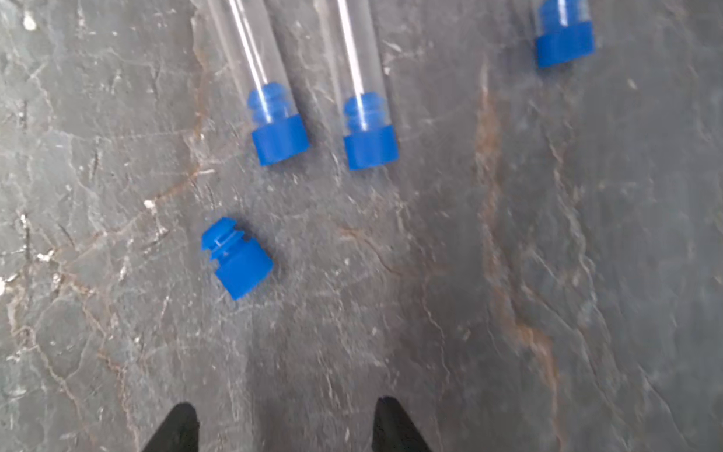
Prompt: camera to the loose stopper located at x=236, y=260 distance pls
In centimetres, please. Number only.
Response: 11.1

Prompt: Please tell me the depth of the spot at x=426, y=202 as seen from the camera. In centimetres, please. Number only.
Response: 14.8

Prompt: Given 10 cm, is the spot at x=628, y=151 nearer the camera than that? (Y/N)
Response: N

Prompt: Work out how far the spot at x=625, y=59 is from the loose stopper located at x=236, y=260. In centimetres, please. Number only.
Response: 16.5

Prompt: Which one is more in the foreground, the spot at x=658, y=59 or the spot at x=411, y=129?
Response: spot at x=411, y=129

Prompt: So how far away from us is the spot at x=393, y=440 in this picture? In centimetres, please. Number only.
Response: 9.1

